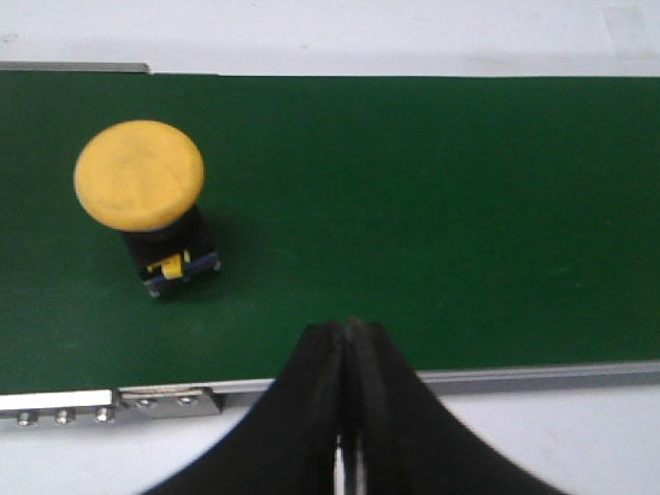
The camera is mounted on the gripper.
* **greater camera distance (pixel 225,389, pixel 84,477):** Pixel 84,477
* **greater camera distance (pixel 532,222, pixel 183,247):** Pixel 532,222
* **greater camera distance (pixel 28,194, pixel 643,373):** Pixel 643,373
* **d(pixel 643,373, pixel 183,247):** 25 cm
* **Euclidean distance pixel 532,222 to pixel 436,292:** 6 cm
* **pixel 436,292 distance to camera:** 25 cm
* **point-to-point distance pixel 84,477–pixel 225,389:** 9 cm
